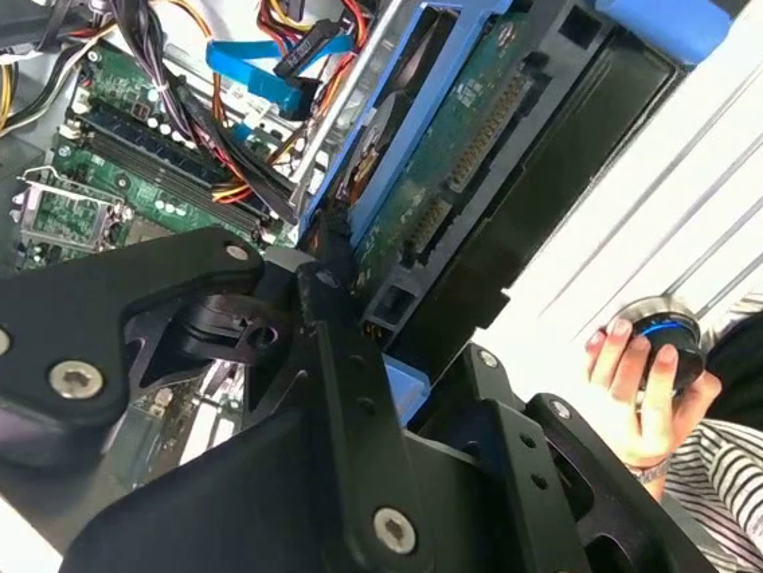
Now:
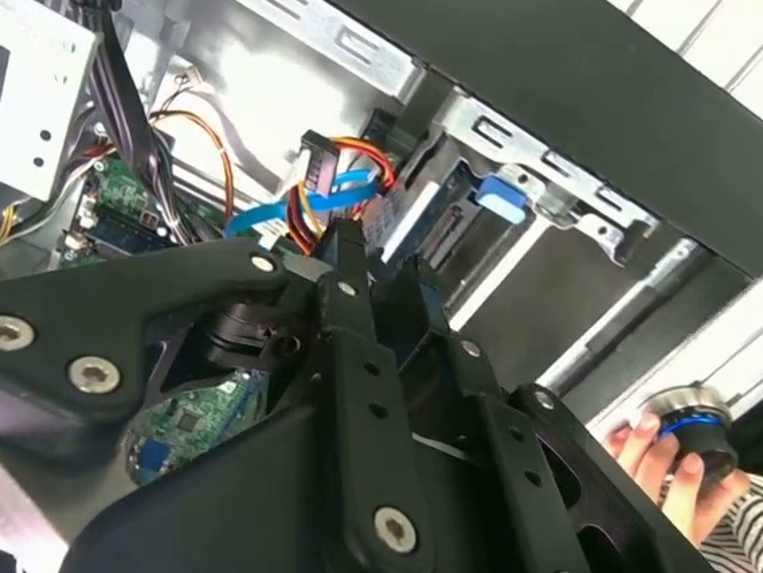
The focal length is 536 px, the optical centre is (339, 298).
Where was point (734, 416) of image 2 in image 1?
[701, 326]
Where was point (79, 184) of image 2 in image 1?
[73, 77]
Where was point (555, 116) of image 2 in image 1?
out of view
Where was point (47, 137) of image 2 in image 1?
out of view
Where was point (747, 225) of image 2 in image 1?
hidden
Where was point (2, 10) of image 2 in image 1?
out of view
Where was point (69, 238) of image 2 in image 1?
[63, 129]
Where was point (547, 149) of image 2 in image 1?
out of view
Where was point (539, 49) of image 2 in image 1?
out of view
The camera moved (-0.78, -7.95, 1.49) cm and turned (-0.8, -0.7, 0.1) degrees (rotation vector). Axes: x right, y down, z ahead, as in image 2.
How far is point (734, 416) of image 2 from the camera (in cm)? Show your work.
Match in image 1: (701, 326)
Lens distortion: small
With the camera's turn undone = (701, 326) rotated by (0.8, 0.7, -0.1) degrees = (710, 318)
Disparity in y = 318 - 416 = -98 px
Pixels from centre = 318 - 298 = 20 px
Depth = (focal length × move down - pixels from centre × move ahead) / disparity = (536 × (-7.95) - 20 × 1.49) / (-98) = (-4261.2 - 29.8) / (-98) = -4291 / (-98) = 43.8 cm
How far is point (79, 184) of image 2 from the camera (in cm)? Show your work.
Match in image 1: (73, 77)
Lens distortion: small
With the camera's turn undone = (73, 77) rotated by (0.8, 0.7, -0.1) degrees = (79, 70)
Disparity in y = 70 - 184 = -114 px
Pixels from centre = 70 - 298 = -228 px
Depth = (focal length × move down - pixels from centre × move ahead) / disparity = (536 × (-7.95) - (-228) × 1.49) / (-114) = (-4261.2 - (-339.72)) / (-114) = -3921.48 / (-114) = 34.4 cm
